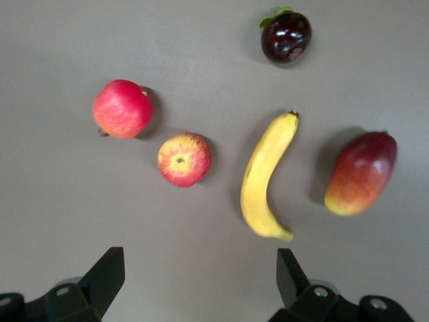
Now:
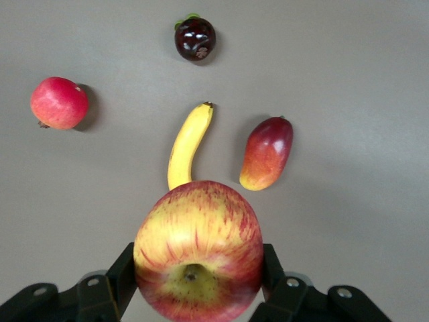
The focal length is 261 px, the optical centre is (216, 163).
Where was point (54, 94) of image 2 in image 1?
[121, 100]
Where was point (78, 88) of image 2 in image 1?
[144, 93]
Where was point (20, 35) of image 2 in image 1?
[80, 32]
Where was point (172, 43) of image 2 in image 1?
[255, 41]
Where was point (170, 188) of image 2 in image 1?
[243, 209]
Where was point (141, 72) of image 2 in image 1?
[213, 74]
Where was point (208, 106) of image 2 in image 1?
[295, 117]
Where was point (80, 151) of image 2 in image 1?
[139, 162]
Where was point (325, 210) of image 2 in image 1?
[420, 239]
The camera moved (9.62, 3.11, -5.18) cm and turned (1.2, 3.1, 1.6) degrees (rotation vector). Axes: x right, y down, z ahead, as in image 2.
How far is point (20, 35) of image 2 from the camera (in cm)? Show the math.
In image 1: (80, 32)
Lens distortion: small
Without the rotation = (80, 32) rotated by (-1.2, -3.1, -1.6) degrees = (59, 39)
Shift in x = 59 - 20 = 39 px
Pixels from centre = 59 - 216 = -157 px
Depth = (focal length * move right - pixels from centre * move ahead) / shift = (261 * 9.62 - (-157) * (-5.18)) / 39 = (2510.82 - 813.26) / 39 = 1697.56 / 39 = 43.5 cm
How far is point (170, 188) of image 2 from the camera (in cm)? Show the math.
In image 1: (243, 209)
Lens distortion: small
Without the rotation = (243, 209) rotated by (-1.2, -3.1, -1.6) degrees = (230, 214)
Shift in x = 230 - 170 = 60 px
Pixels from centre = 230 - 216 = 14 px
Depth = (focal length * move right - pixels from centre * move ahead) / shift = (261 * 9.62 - 14 * (-5.18)) / 60 = (2510.82 - (-72.52)) / 60 = 2583.34 / 60 = 43.1 cm
